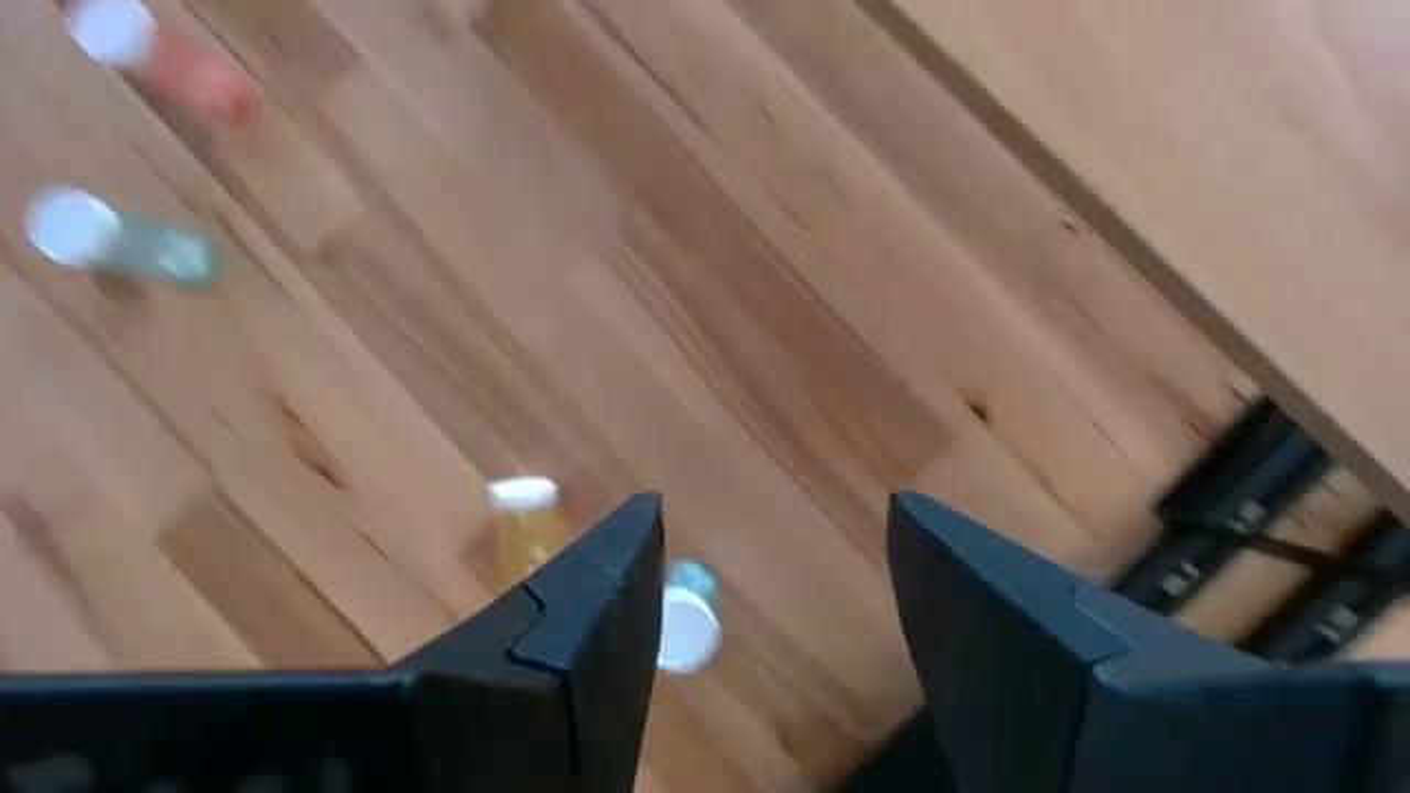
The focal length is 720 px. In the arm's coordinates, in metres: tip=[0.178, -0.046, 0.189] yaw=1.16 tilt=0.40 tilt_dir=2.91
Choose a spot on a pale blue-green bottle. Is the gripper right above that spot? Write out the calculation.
Pale blue-green bottle: at (95, 239)
Where the gripper would land: (779, 456)
Gap right in the image ~ -0.254 m
Gap up in the image ~ 0.082 m
Image right, in the arm's axes = (cos(yaw), sin(yaw)) = (cos(1.16), sin(1.16)) = (0.399, 0.917)
Image up, in the arm's axes = (-sin(yaw), cos(yaw)) = (-0.917, 0.399)
Move = gap right * image right + gap up * image up = -0.254 * (0.399, 0.917) + 0.082 * (-0.917, 0.399) = (-0.177, -0.200) m
Target = tip + move = (0.178, -0.046) + (-0.177, -0.200) = (0.001, -0.246) m
Length of the move = sqrt((-0.177)**2 + (-0.200)**2) = 0.267 m
Lined up (within 0.02 m)? 0.267 >= 0.02, so no
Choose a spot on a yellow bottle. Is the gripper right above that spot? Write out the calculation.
Yellow bottle: at (532, 527)
Where the gripper would land: (779, 456)
Gap right in the image ~ -0.110 m
Gap up in the image ~ -0.033 m
Image right, in the arm's axes = (cos(yaw), sin(yaw)) = (cos(1.16), sin(1.16)) = (0.399, 0.917)
Image up, in the arm's axes = (-sin(yaw), cos(yaw)) = (-0.917, 0.399)
Move = gap right * image right + gap up * image up = -0.110 * (0.399, 0.917) + (-0.033) * (-0.917, 0.399) = (-0.014, -0.114) m
Target = tip + move = (0.178, -0.046) + (-0.014, -0.114) = (0.164, -0.160) m
Length of the move = sqrt((-0.014)**2 + (-0.114)**2) = 0.115 m
Lined up (within 0.02 m)? 0.115 >= 0.02, so no
